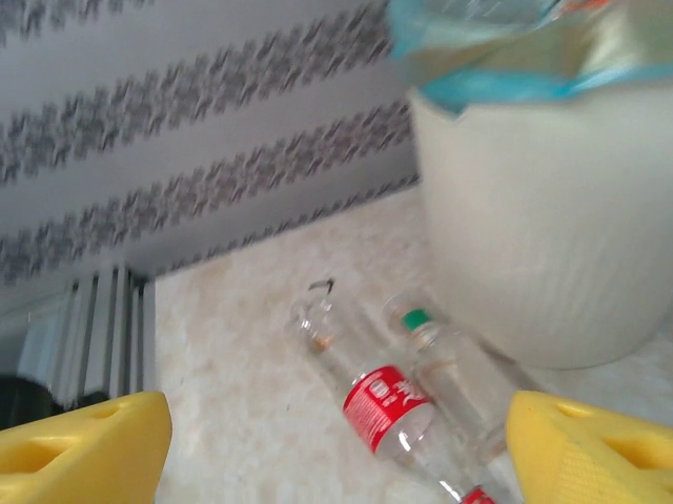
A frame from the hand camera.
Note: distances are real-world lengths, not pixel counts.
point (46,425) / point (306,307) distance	41.4 cm
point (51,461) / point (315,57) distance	54.0 cm
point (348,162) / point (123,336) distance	39.8 cm
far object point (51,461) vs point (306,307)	Point (306,307)
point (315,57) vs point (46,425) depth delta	45.1 cm
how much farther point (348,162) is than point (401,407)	32.5 cm
